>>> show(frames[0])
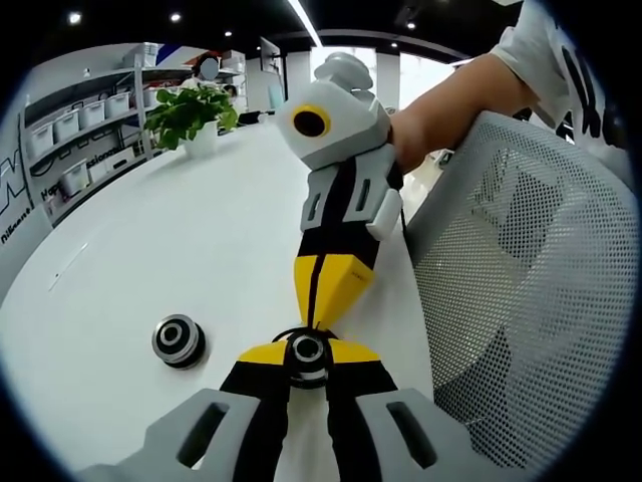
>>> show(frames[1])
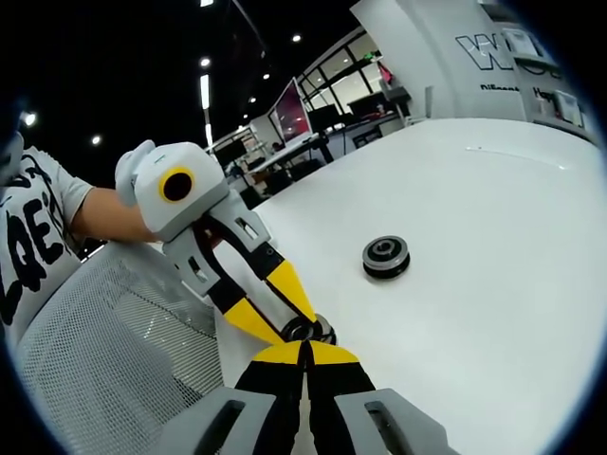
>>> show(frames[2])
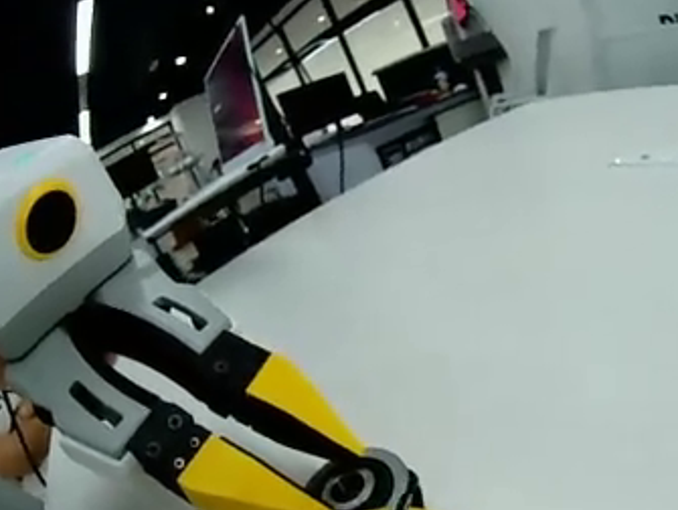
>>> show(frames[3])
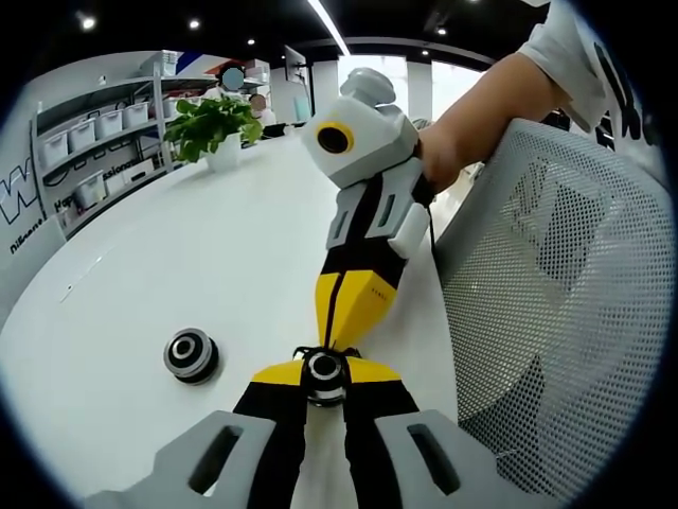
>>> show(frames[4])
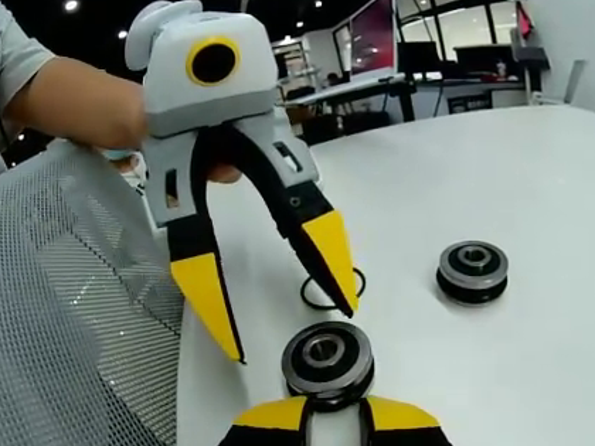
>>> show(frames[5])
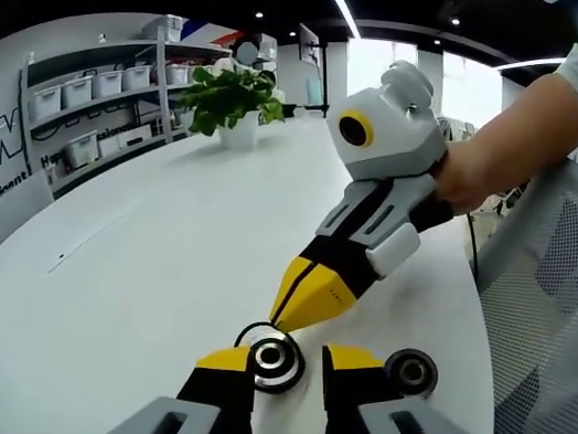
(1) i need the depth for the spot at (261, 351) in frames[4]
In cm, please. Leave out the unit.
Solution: 15.7
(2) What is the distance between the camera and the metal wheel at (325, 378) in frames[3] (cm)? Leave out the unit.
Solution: 11.6
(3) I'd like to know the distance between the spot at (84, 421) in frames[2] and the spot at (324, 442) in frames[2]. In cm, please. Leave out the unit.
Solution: 8.7
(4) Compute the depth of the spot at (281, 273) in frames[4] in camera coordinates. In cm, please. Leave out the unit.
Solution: 22.2
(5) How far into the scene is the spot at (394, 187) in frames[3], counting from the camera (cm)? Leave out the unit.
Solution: 13.8
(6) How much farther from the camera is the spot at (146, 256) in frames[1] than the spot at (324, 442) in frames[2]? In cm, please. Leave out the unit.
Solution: 9.4
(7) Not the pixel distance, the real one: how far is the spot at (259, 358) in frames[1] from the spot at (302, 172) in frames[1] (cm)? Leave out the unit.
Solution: 243.8
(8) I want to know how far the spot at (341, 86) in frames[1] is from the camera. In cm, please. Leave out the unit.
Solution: 277.9
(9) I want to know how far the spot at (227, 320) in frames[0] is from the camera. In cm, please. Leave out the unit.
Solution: 15.4
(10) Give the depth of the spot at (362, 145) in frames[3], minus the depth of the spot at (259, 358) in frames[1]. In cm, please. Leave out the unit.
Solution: 5.7
